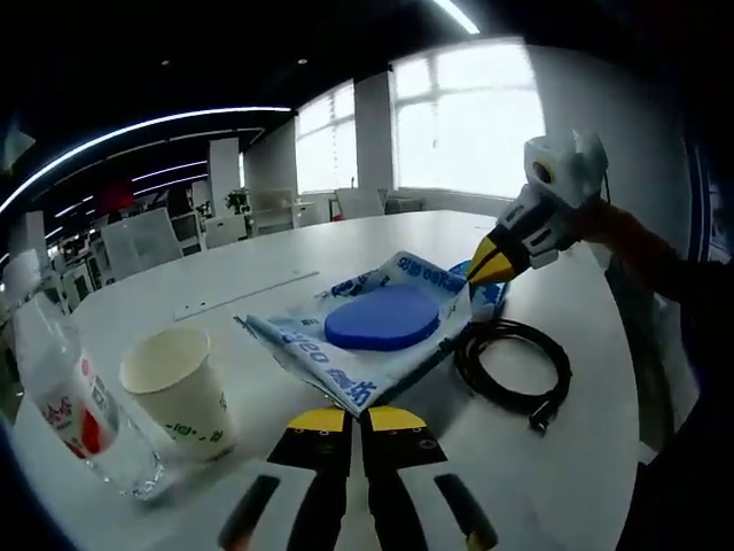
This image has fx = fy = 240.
1. What's the distance from my viewpoint to point (384, 105), in metres?
Around 2.39 m
2. Point (552, 374) and point (275, 179): which is further from the camera?
Point (275, 179)
3. What's the camera's distance to point (439, 310), in metres?
Around 0.21 m
4. Estimate the real-world distance between point (275, 179) and point (384, 105). Give it in metres.
Around 3.29 m
5. Find the depth of point (436, 172). Give it in metres.
Around 2.35 m
6. What distance is point (419, 116) from the camera at, in metres?
Around 2.20 m
